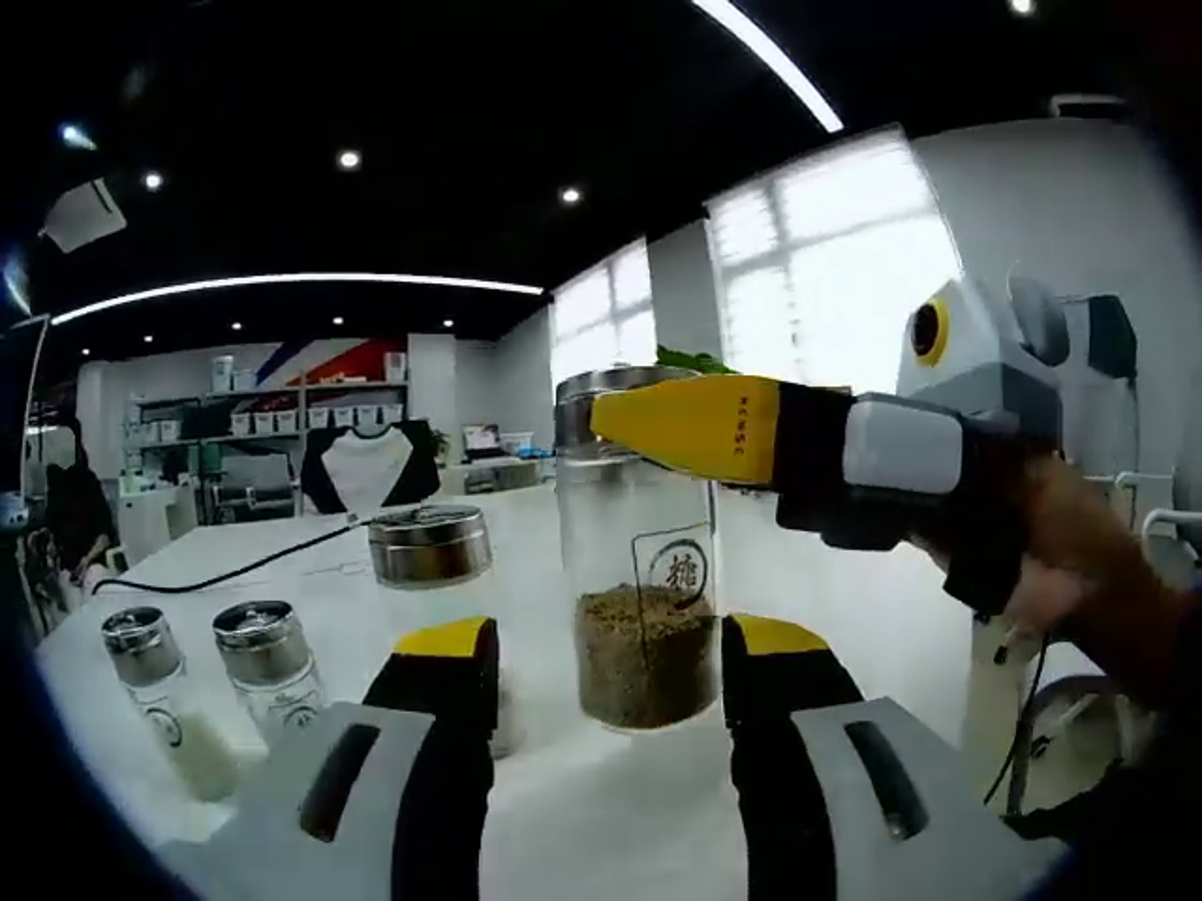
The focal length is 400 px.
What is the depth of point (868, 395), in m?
0.080
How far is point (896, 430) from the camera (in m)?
0.075
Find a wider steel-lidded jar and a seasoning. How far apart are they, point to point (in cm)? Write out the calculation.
Wider steel-lidded jar: pixel (635, 530), depth ≈ 11.0 cm
Seasoning: pixel (645, 642), depth ≈ 10.6 cm
Difference across the image ≈ 3.5 cm
Depth difference = 11.0 − 10.6 = 0.4 cm
Distance = √(difference across the image² + depth difference²) = √(3.5² + 0.4²) = 3.5 cm
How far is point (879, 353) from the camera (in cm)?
181.4
